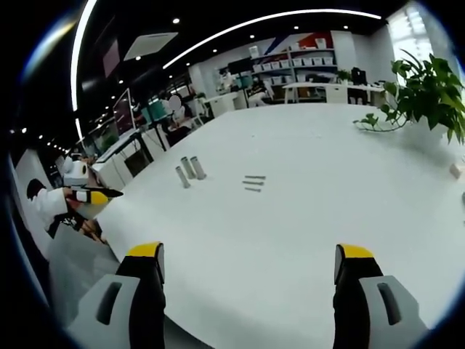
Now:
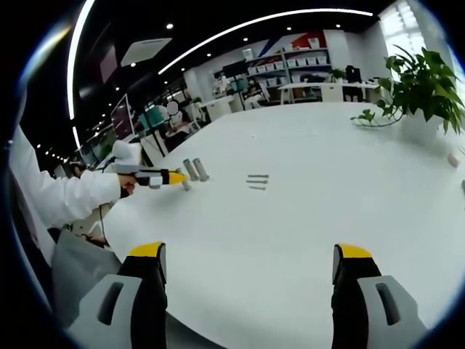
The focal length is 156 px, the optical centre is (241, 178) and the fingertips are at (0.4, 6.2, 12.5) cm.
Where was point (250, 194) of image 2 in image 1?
[247, 195]
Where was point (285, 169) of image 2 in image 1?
[283, 170]
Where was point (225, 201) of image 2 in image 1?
[221, 201]
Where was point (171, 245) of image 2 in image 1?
[167, 243]
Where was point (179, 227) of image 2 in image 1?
[176, 225]
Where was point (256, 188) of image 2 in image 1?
[252, 190]
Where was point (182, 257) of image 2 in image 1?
[177, 256]
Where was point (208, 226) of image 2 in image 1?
[203, 226]
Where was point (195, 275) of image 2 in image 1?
[189, 273]
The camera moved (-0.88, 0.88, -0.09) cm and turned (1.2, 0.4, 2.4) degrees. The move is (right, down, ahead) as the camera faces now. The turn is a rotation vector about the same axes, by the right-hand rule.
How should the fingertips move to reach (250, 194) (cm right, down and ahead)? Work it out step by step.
Match in image 1: (247, 195)
Lens distortion: small
Corrected for the turn = (247, 195) rotated by (-1.2, -0.4, -2.4) degrees = (247, 198)
Shift in y = 198 - 194 = 4 px, too small to triangulate
Depth ≈ 31.7 cm
Right of the camera = (x - centre x) × depth / focal length = (250 - 241) × 31.7 / 156 = 1.8 cm
Down from the camera = (y - centre y) × depth / focal length = (194 - 178) × 31.7 / 156 = 3.3 cm
Offset = (right, down, depth) - fingertips = (1.8, 3.3, 31.7) - (0.4, 6.2, 12.5) = (1.4, -2.9, 19.2) cm
Is that point where the fingertips would close? no
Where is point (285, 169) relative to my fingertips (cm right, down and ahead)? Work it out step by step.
Match in image 1: (283, 170)
Lens distortion: small
Corrected for the turn = (283, 170) rotated by (-1.2, -0.4, -2.4) degrees = (281, 172)
Shift in x = 281 - 285 = -4 px, too small to triangulate
Depth ≈ 35.5 cm
Right of the camera ≈ 10.4 cm
Down from the camera ≈ -2.2 cm
Offset = (right, down, depth) - fingertips = (10.4, -2.2, 35.5) - (0.4, 6.2, 12.5) = (10.0, -8.4, 23.0) cm
Is that point where the fingertips would close? no
